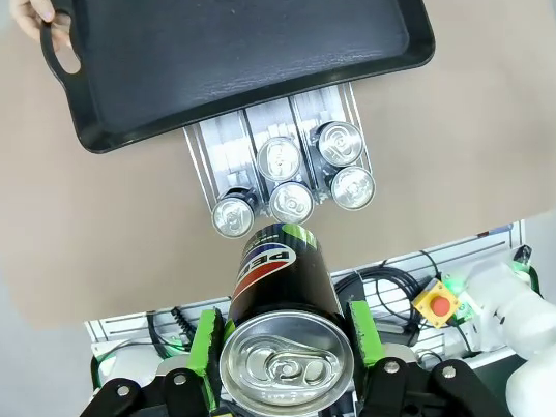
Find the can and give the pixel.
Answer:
(283,322)

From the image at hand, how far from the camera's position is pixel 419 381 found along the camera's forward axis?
0.322ft

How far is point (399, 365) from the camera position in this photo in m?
0.102

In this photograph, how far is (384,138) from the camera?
0.560 metres

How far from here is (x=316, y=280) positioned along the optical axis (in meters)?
0.156

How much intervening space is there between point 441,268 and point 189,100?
0.622 meters

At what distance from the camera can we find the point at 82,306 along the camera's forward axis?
629 millimetres

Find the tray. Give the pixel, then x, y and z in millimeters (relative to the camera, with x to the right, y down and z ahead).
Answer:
(236,42), at (-44, -184, 388)

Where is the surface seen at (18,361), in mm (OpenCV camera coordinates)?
(-1500, 882, 1673)

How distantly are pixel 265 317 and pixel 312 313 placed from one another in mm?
16

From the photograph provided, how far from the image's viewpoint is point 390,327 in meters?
0.744

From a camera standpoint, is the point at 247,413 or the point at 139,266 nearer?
the point at 139,266

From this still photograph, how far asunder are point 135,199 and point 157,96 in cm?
24.1

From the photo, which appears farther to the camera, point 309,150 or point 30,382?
point 30,382

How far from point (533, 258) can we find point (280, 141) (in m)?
1.669

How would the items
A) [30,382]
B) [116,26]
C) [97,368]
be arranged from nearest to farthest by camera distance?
[116,26] → [97,368] → [30,382]

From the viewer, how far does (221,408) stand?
30.89 inches

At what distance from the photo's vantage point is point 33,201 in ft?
1.938

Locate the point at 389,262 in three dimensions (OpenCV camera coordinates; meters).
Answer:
(0.233, 0.110, 0.751)
